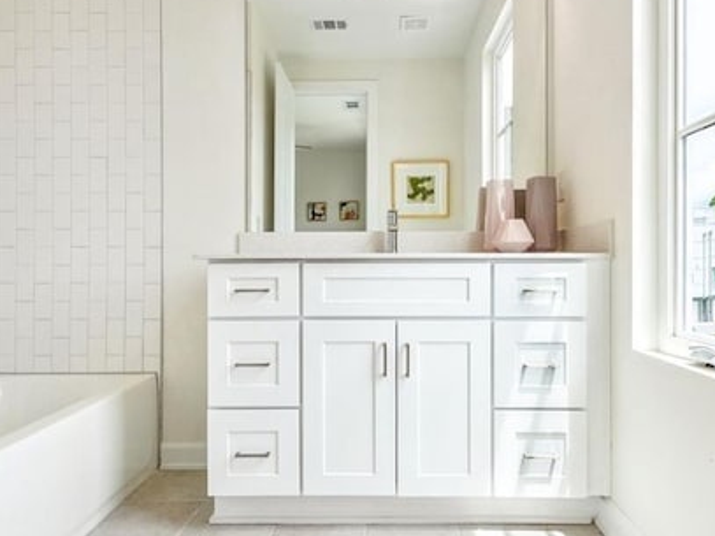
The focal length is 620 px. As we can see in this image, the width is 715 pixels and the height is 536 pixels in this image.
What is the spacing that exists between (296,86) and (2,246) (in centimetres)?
136

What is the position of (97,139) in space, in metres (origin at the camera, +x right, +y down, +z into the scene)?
(-1.04, -0.51, 2.60)

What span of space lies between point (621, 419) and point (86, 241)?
6.95 ft

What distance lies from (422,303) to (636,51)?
36.5 inches

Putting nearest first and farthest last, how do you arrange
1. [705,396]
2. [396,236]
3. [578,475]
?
1. [705,396]
2. [578,475]
3. [396,236]

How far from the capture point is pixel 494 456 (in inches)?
73.6

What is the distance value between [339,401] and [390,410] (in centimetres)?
16

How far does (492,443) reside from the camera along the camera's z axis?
187 cm

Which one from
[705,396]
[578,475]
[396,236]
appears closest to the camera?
[705,396]

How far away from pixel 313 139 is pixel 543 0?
1072 mm

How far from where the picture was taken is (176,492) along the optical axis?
7.44 ft

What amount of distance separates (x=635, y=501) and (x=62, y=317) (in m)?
2.23

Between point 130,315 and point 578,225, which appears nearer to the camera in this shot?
point 578,225

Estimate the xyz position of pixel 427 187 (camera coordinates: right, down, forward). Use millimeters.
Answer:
(282, -318, 2467)

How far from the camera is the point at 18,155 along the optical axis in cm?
262

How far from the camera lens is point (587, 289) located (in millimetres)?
1866

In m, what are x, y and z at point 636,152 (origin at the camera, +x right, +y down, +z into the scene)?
(0.77, -0.32, 1.68)

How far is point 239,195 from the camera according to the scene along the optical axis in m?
2.57

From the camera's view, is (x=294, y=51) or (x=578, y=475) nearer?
(x=578, y=475)

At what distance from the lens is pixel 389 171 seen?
247cm

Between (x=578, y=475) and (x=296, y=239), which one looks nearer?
(x=578, y=475)

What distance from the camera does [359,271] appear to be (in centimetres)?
192

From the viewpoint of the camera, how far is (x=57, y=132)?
261cm
